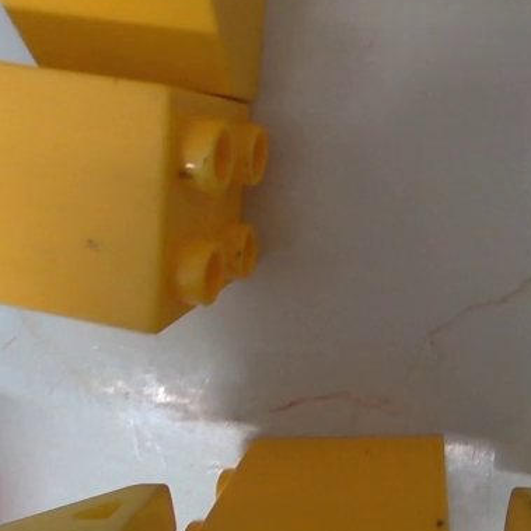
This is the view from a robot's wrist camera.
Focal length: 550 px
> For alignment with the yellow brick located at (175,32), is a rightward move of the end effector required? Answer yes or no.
No
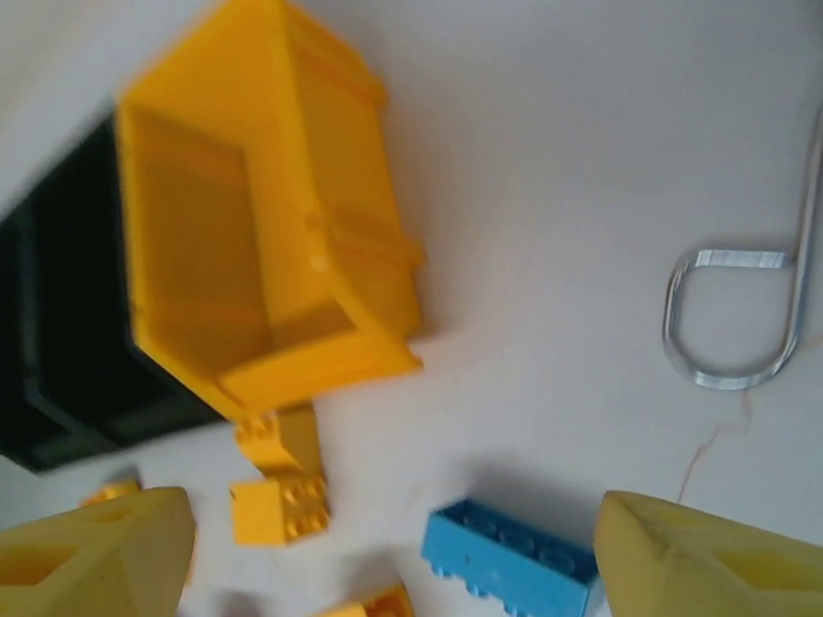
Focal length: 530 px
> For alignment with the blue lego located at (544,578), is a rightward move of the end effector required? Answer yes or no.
Yes
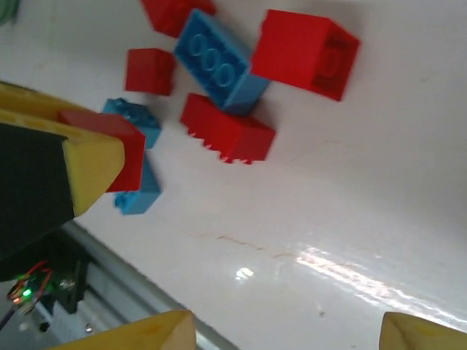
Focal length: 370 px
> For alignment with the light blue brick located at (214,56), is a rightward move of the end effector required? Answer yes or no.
No
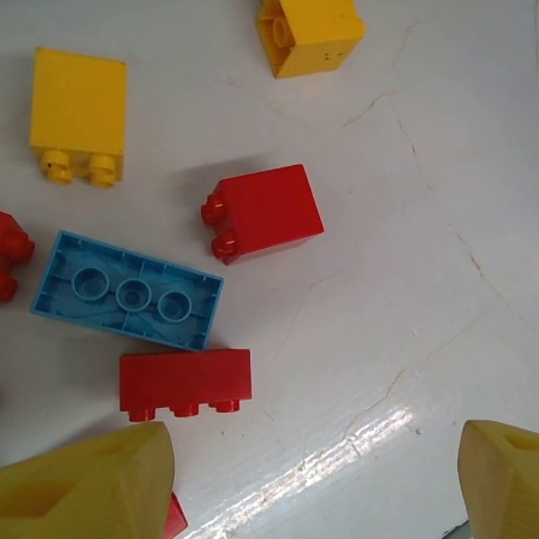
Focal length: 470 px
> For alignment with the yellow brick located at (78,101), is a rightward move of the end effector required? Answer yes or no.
No
